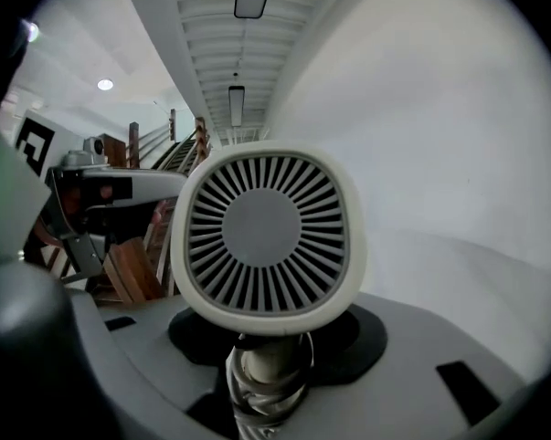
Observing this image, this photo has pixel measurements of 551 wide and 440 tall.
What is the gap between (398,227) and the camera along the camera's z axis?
1.651 feet

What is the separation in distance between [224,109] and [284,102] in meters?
1.22

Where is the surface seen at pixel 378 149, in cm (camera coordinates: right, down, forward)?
(48.3, -33.3, 51.5)

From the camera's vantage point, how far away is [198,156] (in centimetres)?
185.2

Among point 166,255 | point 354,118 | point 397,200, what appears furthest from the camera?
point 166,255

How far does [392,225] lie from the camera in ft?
1.76

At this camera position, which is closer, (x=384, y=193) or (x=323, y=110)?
(x=384, y=193)

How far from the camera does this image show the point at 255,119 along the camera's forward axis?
238.4cm

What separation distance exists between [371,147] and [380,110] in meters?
0.18

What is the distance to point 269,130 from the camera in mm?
2210

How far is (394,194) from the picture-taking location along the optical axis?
1.637ft

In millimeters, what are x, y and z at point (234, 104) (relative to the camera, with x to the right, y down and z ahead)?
(-553, -1530, 1482)

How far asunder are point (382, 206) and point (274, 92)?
6.951ft

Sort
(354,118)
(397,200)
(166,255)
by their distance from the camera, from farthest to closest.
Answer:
(166,255) > (354,118) > (397,200)

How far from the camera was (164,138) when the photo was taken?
2663mm

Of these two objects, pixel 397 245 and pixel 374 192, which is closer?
pixel 397 245

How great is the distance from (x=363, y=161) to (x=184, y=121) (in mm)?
4679

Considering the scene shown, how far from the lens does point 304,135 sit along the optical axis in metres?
1.15

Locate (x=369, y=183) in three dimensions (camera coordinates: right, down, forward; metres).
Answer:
(0.490, -0.188, 0.625)

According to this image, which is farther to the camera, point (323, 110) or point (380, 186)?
point (323, 110)

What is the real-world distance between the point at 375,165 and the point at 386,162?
70 millimetres

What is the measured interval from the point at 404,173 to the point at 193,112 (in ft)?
8.35

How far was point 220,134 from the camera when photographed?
2.90 m
